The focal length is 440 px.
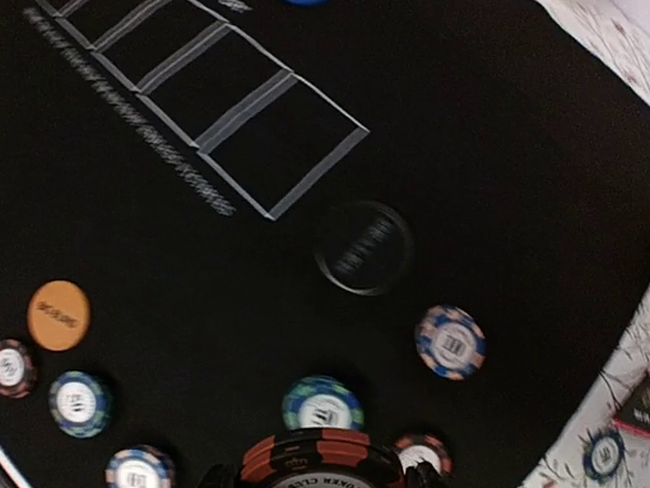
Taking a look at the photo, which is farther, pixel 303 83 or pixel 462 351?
pixel 303 83

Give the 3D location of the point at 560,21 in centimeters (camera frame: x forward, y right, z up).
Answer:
(35.4, 23.6, 22.6)

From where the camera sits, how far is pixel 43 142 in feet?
0.950

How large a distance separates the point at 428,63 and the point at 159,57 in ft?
0.710

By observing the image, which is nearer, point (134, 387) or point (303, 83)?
point (134, 387)

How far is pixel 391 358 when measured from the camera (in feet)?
0.859

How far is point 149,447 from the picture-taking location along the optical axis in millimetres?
230

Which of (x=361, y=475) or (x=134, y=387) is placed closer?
(x=361, y=475)

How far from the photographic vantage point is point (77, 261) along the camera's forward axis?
26.7 centimetres

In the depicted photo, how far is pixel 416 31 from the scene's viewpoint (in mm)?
332

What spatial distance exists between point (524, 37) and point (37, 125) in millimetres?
429

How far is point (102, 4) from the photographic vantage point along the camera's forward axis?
1.084 feet

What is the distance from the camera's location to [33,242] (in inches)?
10.55

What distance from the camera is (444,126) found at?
1.008 feet

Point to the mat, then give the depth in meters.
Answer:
(163,214), 0.279 meters

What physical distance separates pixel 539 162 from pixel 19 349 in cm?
40.3

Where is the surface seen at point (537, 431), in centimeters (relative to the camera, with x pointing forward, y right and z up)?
(25.2, 14.5, -12.6)

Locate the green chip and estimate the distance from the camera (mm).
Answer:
[323, 408], 227 mm

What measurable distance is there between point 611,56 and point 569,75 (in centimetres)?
8.2
